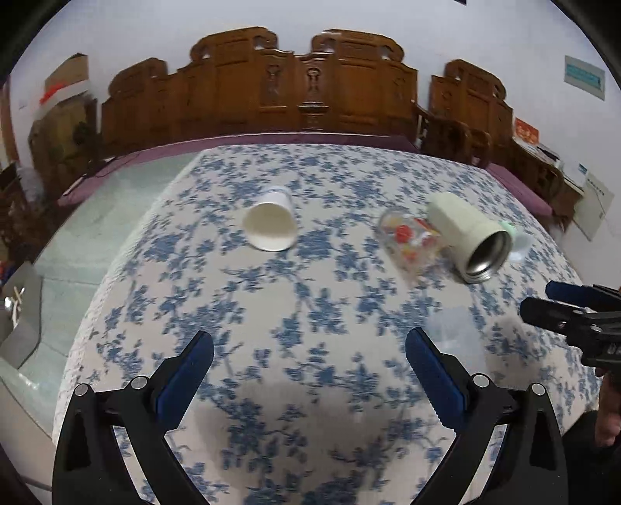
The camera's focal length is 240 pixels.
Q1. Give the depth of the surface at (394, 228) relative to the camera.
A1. 28.9 centimeters.

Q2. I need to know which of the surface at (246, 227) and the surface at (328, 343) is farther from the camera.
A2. The surface at (246, 227).

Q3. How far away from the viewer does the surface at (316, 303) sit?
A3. 26.0 centimeters.

